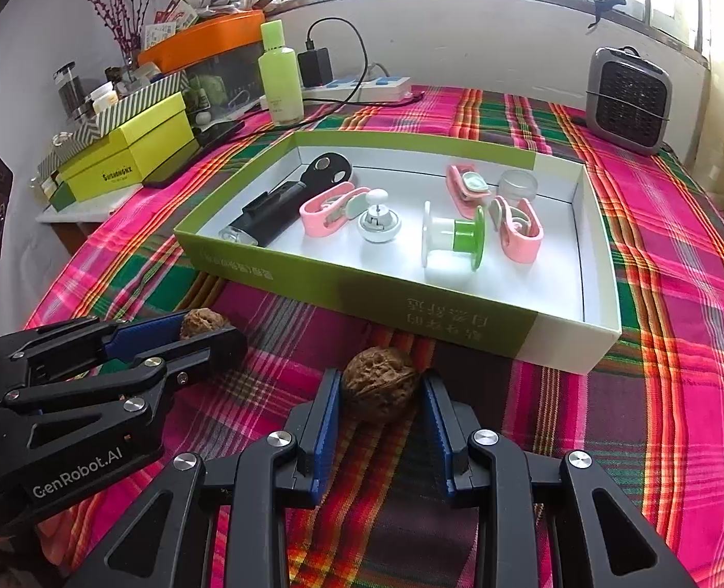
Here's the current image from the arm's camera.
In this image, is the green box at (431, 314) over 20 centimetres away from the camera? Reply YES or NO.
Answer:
NO
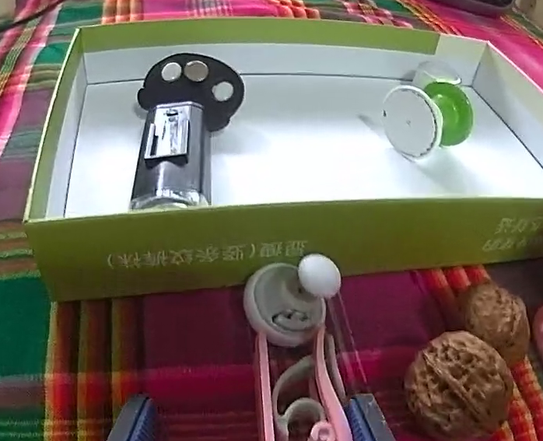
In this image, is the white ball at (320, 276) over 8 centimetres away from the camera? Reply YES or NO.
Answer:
YES
